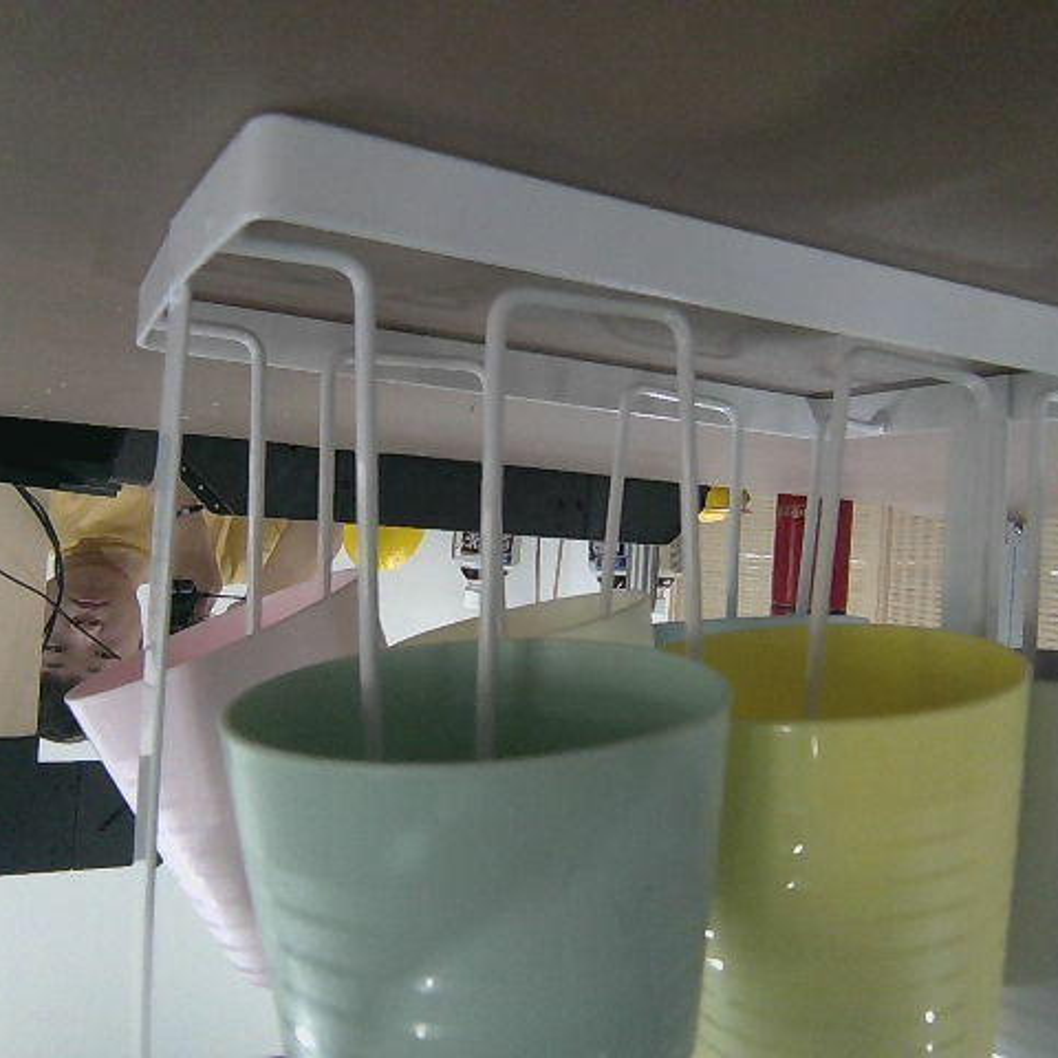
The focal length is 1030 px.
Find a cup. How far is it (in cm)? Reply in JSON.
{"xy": [457, 904], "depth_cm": 12.3}
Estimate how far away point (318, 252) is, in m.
0.168
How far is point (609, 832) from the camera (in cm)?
12.5
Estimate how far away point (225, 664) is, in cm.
21.5
